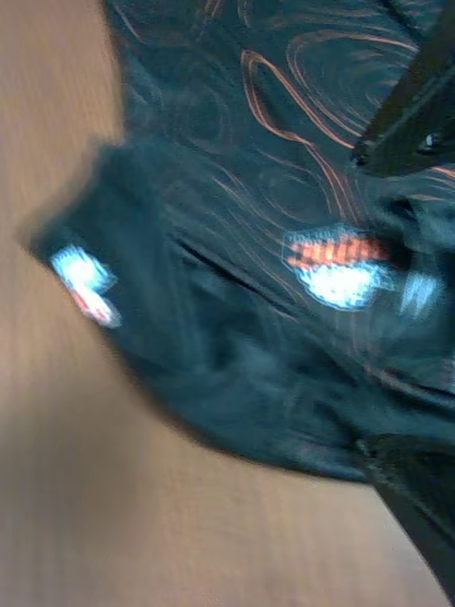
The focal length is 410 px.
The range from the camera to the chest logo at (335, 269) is 29 cm.
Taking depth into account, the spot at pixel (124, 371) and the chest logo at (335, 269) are 16 cm apart.
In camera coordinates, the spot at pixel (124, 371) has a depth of 28 cm.
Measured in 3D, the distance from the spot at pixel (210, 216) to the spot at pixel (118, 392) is 14 cm.
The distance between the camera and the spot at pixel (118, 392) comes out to 28 cm.
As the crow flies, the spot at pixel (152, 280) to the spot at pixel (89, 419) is 11 cm.
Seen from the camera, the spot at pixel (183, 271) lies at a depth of 30 cm.
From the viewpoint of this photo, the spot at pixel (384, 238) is 30 cm away.
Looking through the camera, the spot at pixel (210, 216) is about 31 cm away.
